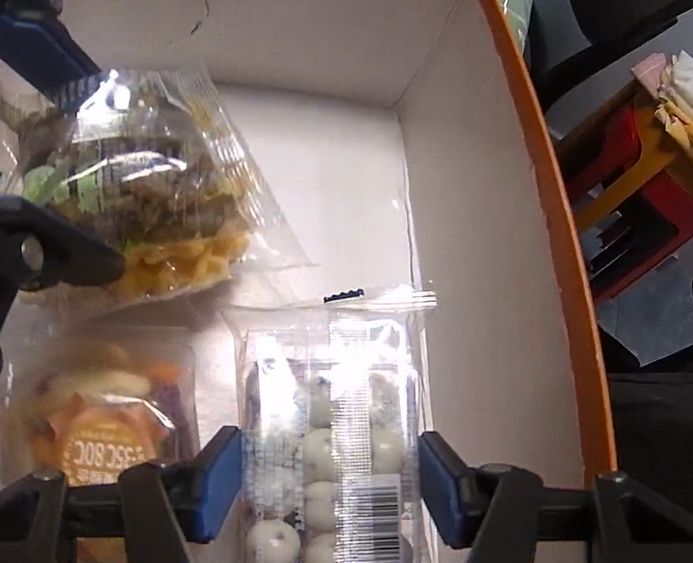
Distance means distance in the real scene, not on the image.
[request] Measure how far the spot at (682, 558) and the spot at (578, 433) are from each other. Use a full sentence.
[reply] The segment joining the spot at (682, 558) and the spot at (578, 433) has a length of 9.2 centimeters.
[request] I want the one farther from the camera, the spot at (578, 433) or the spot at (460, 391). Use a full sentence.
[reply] Depth comparison of the spot at (578, 433) and the spot at (460, 391): the farther is the spot at (460, 391).
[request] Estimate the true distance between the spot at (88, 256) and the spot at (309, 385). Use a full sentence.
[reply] As the crow flies, the spot at (88, 256) to the spot at (309, 385) is 6.7 centimeters.
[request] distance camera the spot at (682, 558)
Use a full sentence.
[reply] The range from the camera to the spot at (682, 558) is 5.4 centimeters.
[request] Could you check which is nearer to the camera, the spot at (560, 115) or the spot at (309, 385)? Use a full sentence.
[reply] Between the spot at (560, 115) and the spot at (309, 385), the one that comes first in depth is the spot at (309, 385).
